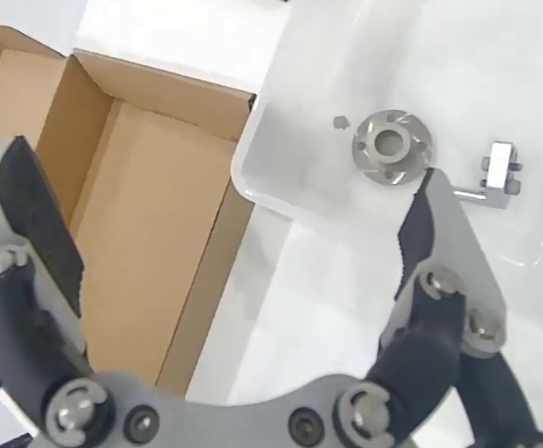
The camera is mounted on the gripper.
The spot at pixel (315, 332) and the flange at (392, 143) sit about 0.152 m from each other.
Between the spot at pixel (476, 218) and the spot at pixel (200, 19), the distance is 0.289 m.
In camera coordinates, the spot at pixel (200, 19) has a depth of 0.359 m.
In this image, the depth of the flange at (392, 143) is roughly 0.297 m.
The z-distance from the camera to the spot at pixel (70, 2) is 1.105 m.
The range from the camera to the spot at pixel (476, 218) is 0.289 m.
